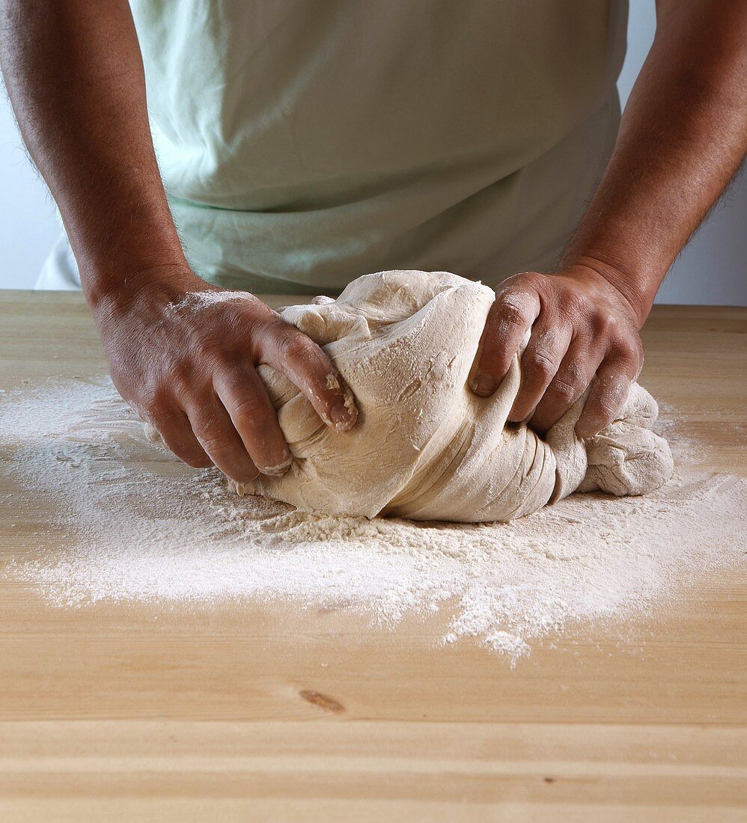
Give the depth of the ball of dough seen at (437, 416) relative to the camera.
Close to 0.699 m.
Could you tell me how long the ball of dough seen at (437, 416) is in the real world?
My estimate is 0.250 m.
